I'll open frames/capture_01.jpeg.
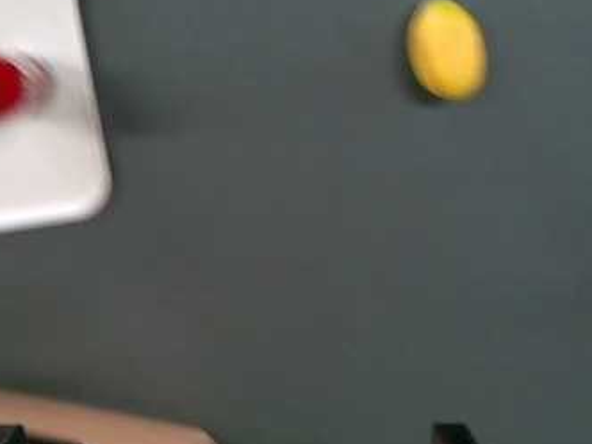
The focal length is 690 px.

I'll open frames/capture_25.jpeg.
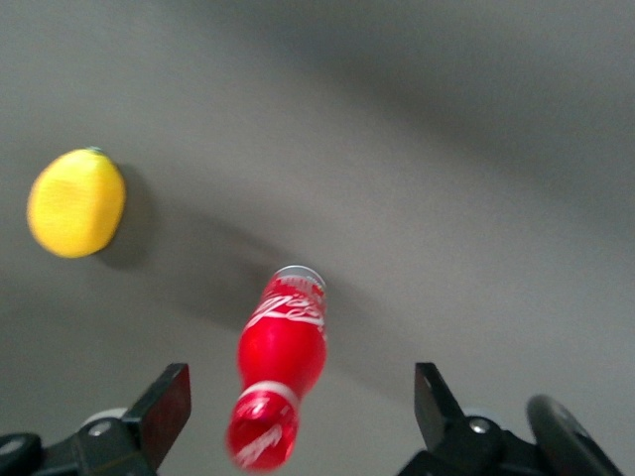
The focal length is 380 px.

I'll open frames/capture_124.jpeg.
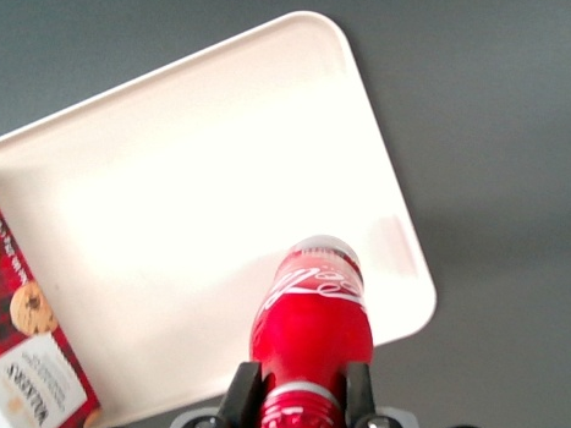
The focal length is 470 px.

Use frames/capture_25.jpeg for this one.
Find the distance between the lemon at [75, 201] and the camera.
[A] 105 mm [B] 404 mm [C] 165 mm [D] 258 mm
D
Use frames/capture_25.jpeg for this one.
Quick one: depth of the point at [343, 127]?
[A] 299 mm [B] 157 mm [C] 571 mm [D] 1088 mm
A
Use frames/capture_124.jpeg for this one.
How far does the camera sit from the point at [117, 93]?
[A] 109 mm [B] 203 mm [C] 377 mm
C
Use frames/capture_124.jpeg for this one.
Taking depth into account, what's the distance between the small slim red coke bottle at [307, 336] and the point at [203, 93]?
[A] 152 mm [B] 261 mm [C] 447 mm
B
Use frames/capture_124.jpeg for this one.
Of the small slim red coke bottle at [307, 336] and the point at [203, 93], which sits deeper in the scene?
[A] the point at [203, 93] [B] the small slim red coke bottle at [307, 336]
A
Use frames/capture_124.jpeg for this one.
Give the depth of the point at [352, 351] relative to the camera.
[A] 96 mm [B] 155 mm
B
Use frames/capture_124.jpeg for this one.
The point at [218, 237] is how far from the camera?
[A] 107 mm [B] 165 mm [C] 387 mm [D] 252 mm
C
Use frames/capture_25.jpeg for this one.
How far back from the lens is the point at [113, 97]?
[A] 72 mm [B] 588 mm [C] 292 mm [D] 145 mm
C
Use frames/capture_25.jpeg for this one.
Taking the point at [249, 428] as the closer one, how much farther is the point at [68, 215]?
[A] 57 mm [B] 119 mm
B
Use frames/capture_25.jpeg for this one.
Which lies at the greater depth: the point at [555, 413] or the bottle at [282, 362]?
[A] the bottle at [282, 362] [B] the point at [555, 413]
B
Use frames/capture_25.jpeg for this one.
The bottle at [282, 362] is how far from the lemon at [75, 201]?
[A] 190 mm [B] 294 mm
A
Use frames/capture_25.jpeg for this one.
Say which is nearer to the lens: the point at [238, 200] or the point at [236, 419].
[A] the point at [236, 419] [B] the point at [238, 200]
A
